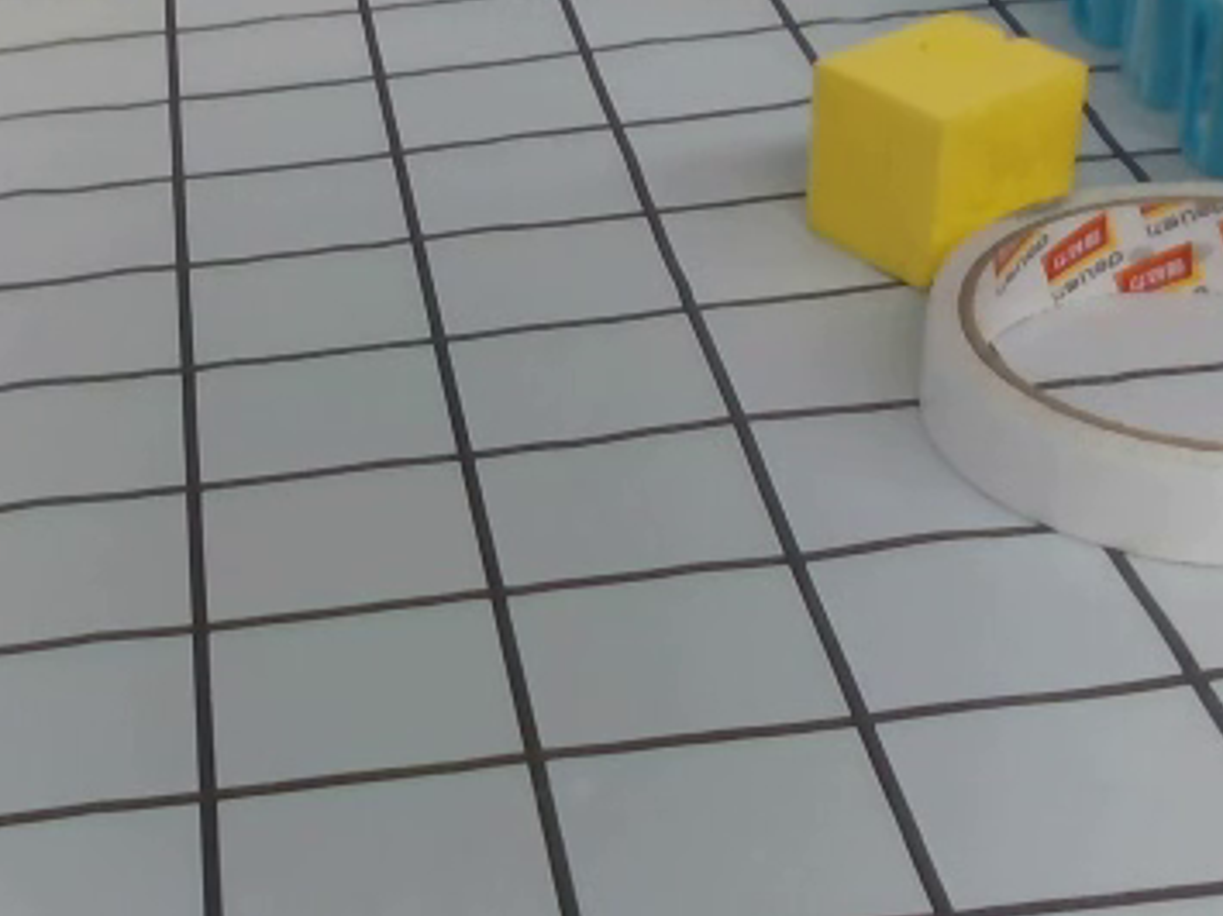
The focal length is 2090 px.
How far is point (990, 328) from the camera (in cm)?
39.0
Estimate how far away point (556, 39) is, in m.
0.519
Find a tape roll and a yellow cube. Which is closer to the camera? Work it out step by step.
Tape roll: pixel (1183, 466), depth ≈ 33.1 cm
Yellow cube: pixel (935, 139), depth ≈ 39.0 cm
Compare the depths: 33.1 < 39.0
Answer: tape roll
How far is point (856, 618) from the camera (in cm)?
33.6
